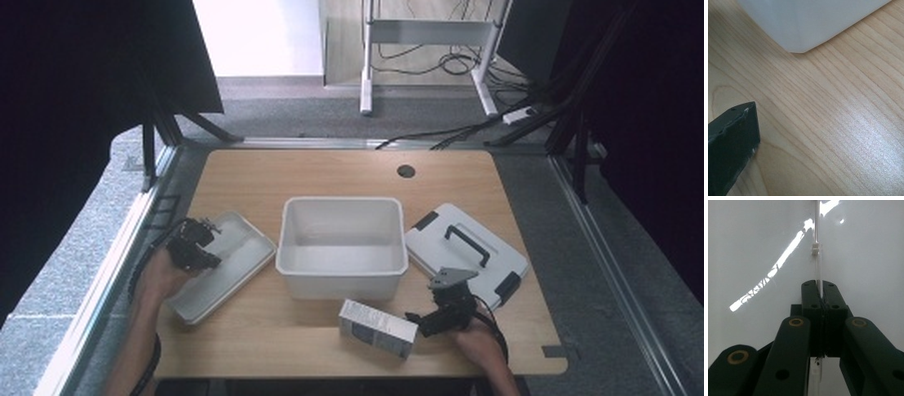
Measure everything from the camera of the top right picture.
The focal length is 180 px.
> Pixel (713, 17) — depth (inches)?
Roughly 6.0 inches
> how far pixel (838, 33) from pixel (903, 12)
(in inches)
Roughly 2.4 inches
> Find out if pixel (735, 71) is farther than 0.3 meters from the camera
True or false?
False
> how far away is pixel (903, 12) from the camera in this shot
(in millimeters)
Roughly 132 millimeters
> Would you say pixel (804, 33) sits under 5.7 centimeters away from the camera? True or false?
False
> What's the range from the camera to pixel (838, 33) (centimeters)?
Roughly 11.9 centimeters
